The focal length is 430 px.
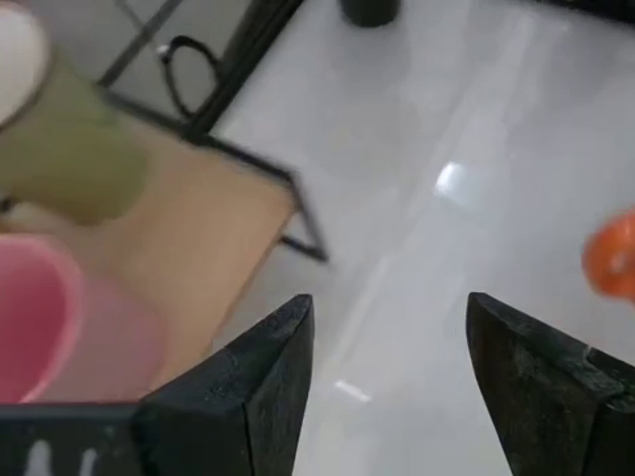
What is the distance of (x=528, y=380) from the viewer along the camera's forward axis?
0.07m

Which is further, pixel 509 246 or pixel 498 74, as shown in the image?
pixel 498 74

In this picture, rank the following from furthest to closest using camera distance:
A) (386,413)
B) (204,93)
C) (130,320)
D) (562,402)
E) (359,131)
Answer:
(204,93) → (359,131) → (386,413) → (130,320) → (562,402)

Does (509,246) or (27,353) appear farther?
(509,246)

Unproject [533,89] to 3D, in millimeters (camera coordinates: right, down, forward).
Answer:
(256, -176, 485)

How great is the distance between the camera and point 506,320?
0.08 meters

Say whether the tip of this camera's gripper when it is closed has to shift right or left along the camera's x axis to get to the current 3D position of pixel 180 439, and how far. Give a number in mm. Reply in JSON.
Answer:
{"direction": "left", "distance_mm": 32}

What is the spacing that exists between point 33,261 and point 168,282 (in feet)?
0.28

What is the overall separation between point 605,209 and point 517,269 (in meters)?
0.12

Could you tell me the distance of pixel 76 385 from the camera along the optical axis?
0.21m

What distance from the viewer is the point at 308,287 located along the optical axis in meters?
0.44

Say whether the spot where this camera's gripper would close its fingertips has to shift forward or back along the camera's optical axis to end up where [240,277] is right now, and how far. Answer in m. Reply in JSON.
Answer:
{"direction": "forward", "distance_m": 0.188}

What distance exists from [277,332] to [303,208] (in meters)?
0.24

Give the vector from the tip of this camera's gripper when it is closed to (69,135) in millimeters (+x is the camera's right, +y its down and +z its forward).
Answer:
(-157, -77, 142)

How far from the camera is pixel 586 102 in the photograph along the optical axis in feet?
1.53

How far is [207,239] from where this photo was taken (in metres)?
0.31

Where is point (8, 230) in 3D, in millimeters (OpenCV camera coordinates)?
(-205, -5, 302)

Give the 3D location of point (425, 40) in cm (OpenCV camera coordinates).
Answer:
(13.8, -25.3, 53.7)

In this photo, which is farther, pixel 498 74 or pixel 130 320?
pixel 498 74

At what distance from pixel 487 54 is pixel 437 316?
1.097 ft

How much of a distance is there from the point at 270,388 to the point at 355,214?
0.40 m

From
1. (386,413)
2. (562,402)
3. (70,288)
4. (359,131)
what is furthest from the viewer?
(359,131)

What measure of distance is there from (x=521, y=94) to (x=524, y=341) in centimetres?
49.5

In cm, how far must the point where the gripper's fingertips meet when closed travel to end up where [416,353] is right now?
31.4

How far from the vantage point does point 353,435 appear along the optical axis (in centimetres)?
38.3

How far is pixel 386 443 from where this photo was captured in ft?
1.23

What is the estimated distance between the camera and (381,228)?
17.79 inches
